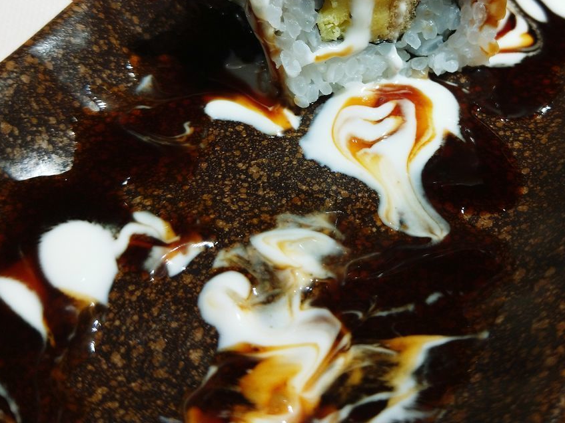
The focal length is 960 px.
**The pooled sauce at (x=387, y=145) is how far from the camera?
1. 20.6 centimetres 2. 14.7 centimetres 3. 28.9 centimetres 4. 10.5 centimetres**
2

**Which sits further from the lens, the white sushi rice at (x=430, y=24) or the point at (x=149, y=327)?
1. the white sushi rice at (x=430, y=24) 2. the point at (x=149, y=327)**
1

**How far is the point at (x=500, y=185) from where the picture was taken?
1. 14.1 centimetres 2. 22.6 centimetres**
1

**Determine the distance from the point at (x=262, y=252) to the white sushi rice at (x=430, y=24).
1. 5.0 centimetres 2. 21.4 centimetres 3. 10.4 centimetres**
1

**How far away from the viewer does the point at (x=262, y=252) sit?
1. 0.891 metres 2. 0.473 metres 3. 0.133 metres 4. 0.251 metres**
3

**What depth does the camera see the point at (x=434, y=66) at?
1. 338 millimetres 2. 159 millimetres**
2

